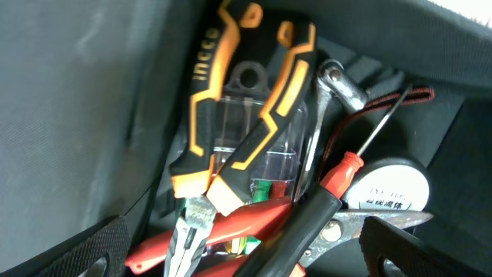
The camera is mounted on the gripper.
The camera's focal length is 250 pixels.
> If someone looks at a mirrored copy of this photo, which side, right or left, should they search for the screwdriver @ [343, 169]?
left
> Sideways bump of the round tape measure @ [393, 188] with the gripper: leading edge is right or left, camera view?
right
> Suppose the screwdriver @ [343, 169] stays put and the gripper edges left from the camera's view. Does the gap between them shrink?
no
